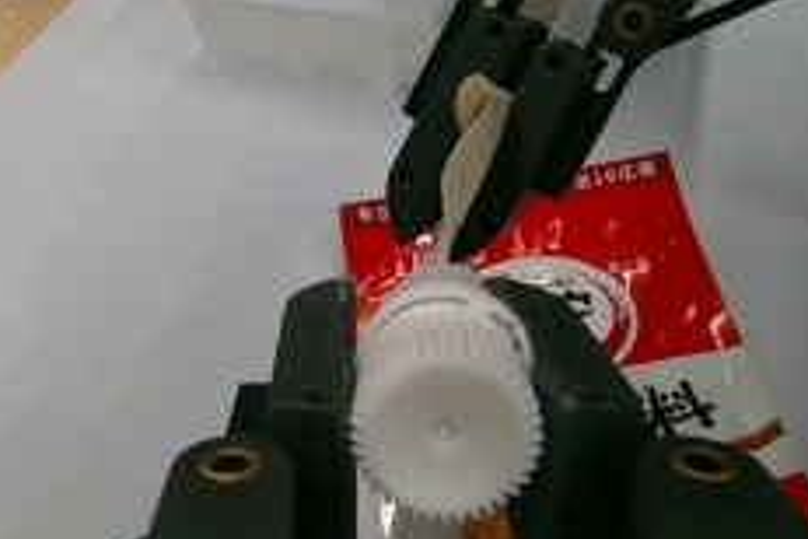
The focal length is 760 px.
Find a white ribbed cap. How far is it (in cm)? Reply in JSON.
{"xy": [449, 425], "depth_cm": 7.7}
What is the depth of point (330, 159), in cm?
40.5
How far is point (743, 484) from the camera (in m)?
0.067
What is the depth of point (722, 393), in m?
0.294
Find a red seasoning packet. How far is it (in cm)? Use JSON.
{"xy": [603, 243], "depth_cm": 34.0}
